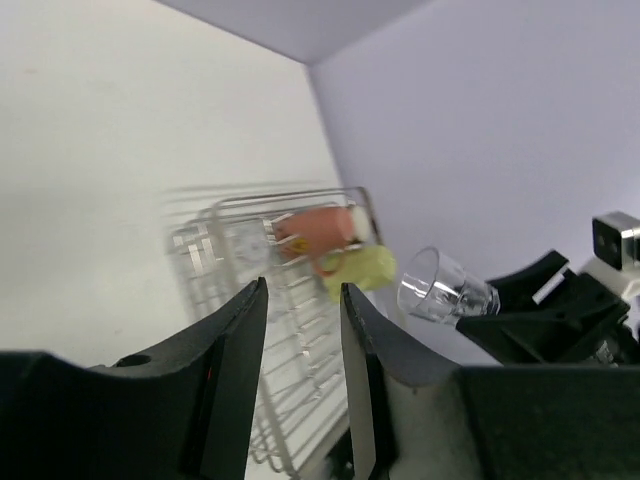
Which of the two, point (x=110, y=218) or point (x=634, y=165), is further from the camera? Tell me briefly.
That would be point (x=634, y=165).
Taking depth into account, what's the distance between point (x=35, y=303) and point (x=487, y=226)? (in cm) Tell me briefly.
About 76.4 centimeters apart.
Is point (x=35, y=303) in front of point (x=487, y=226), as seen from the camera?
yes
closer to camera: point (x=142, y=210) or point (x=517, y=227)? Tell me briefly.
Point (x=142, y=210), I think.
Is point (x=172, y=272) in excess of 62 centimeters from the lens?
no
